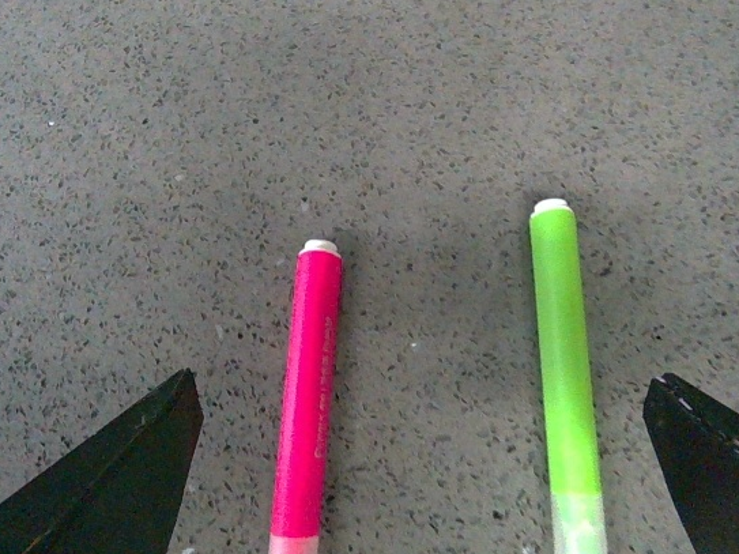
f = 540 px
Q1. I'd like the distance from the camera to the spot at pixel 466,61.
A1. roughly 218 millimetres

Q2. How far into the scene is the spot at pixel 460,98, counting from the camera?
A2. roughly 213 millimetres

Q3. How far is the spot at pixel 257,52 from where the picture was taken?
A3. roughly 230 millimetres

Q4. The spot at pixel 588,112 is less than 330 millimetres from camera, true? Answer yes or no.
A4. yes

